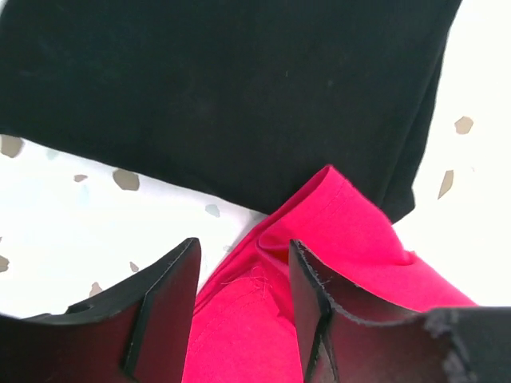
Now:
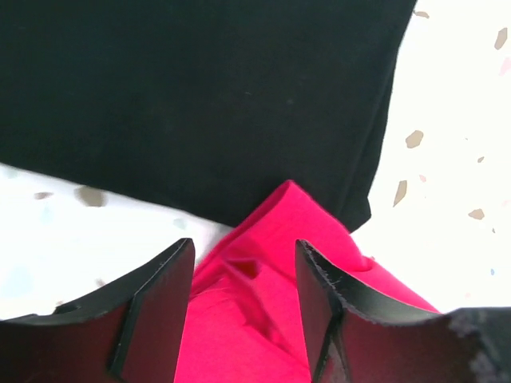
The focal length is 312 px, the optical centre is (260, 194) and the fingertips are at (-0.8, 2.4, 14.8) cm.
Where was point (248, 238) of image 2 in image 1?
[283, 226]
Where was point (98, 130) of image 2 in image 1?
[134, 112]
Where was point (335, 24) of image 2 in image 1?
out of view
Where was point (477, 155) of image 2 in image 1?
out of view
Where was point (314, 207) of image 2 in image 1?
[354, 194]
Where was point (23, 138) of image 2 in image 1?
[62, 119]
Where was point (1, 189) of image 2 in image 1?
[42, 170]
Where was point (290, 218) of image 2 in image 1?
[328, 206]
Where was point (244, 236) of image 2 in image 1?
[279, 224]
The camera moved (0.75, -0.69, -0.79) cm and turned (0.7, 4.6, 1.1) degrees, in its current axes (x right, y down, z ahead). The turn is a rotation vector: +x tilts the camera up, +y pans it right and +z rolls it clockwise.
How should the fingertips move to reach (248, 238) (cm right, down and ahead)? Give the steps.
Match in image 1: (283, 226)
Lens distortion: small
With the camera's turn undone = (283, 226) rotated by (-0.7, -4.6, -1.1) degrees = (259, 230)
Shift in x = 259 - 248 = 11 px
Pixels from centre = 259 - 260 = -1 px
Depth = (focal length × move right - pixels from centre × move ahead) / shift = (312 × 0.75 - (-1) × (-0.79)) / 11 = (234 - 0.79) / 11 = 233.21 / 11 = 21.2 cm
Right of the camera = (x - centre x) × depth / focal length = (248 - 260) × 21.2 / 312 = -0.8 cm
Down from the camera = (y - centre y) × depth / focal length = (238 - 194) × 21.2 / 312 = 3.0 cm
From the fingertips = (right, down, depth) - fingertips = (-0.8, 3.0, 21.2) - (-0.8, 2.4, 14.8) = (0.0, 0.6, 6.4) cm
If I closed now, would that point be between the fingertips? no
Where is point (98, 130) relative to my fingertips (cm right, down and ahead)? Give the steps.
Match in image 1: (134, 112)
Lens distortion: small
With the camera's turn undone = (134, 112) rotated by (-0.7, -4.6, -1.1) degrees = (103, 116)
Shift in y = 116 - 130 = -14 px
Pixels from centre = 116 - 194 = -78 px
Depth = (focal length × move down - pixels from centre × move ahead) / shift = (312 × (-0.69) - (-78) × (-0.79)) / (-14) = (-215.28 - 61.62) / (-14) = -276.9 / (-14) = 19.8 cm
Right of the camera = (x - centre x) × depth / focal length = (98 - 260) × 19.8 / 312 = -10.3 cm
Down from the camera = (y - centre y) × depth / focal length = (130 - 194) × 19.8 / 312 = -4.1 cm
From the fingertips = (right, down, depth) - fingertips = (-10.3, -4.1, 19.8) - (-0.8, 2.4, 14.8) = (-9.5, -6.5, 5.0) cm
If I closed now, would that point be between the fingertips? no
